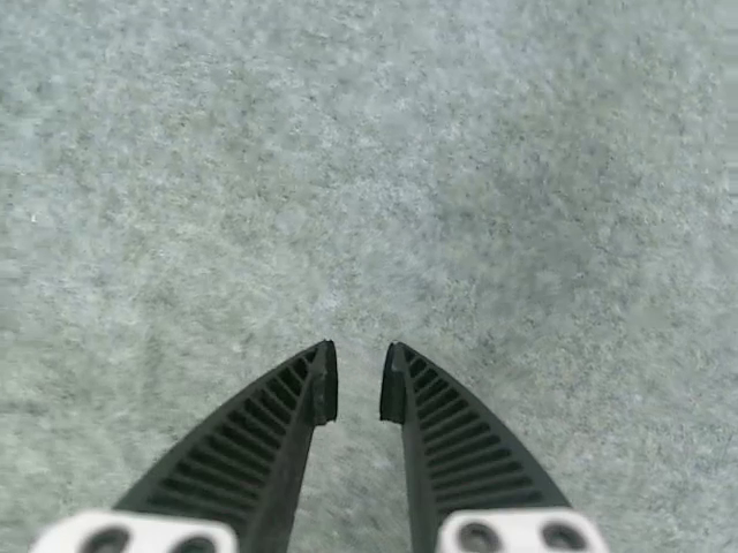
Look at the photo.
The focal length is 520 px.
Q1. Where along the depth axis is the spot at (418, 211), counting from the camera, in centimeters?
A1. 26.6 centimeters.

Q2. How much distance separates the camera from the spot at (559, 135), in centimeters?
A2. 27.6 centimeters.

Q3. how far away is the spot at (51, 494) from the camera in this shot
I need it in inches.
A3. 9.8 inches.

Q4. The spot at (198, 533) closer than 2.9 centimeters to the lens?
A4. No.

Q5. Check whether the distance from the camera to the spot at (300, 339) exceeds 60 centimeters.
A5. No.

